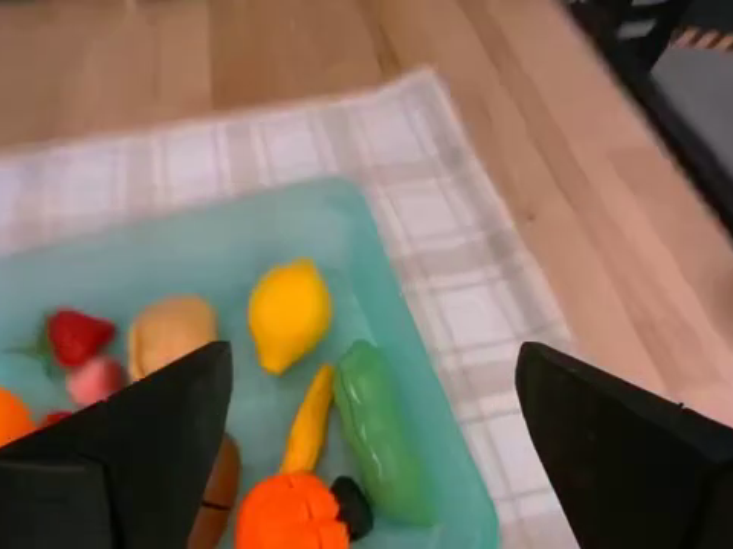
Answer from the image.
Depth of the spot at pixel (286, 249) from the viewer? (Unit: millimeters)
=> roughly 285 mm
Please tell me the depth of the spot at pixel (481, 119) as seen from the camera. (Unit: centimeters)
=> roughly 38.9 cm
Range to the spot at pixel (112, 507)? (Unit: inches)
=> roughly 2.3 in
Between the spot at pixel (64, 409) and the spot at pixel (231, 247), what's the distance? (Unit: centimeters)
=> roughly 12.3 cm
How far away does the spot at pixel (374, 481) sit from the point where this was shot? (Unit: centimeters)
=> roughly 21.8 cm
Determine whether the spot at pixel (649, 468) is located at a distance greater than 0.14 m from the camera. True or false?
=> false
